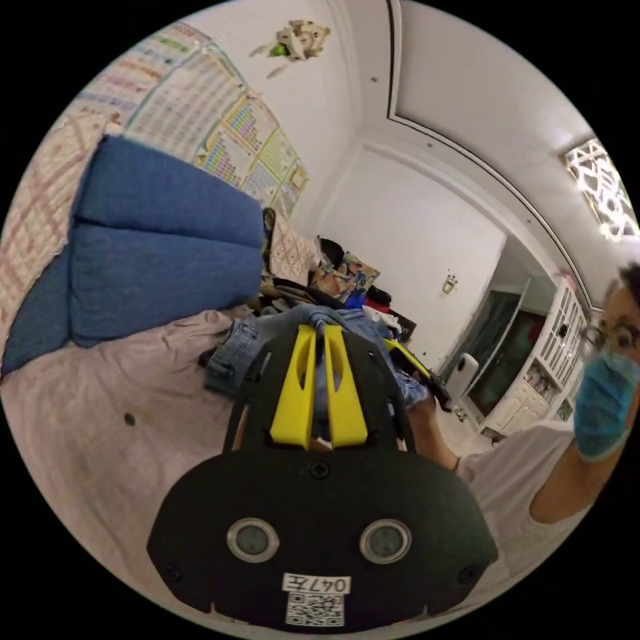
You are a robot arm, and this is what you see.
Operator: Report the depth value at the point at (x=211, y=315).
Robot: I'd say 67 centimeters.
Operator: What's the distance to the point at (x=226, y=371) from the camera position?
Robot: 43 centimeters or so.
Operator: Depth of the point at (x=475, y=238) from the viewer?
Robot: Roughly 196 centimeters from the viewpoint.
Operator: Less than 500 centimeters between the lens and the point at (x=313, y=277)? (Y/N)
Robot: Y
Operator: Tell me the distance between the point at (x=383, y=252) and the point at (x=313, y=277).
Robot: Roughly 103 centimeters in a straight line.
